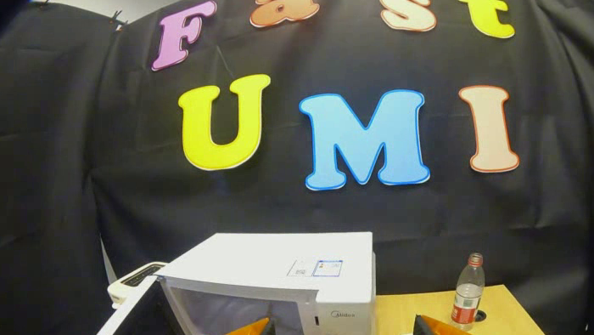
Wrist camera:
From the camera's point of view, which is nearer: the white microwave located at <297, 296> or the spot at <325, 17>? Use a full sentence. In this photo, of the white microwave located at <297, 296> and the spot at <325, 17>, the one closer to the camera is the white microwave located at <297, 296>.
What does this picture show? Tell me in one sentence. A white microwave and a clear bottle sit in front of a black curtain decorated with large colorful letters, with the tips of an orange and black gripper at the bottom edge.
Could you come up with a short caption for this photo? Microwave beneath colorful letters
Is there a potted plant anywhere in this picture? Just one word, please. No
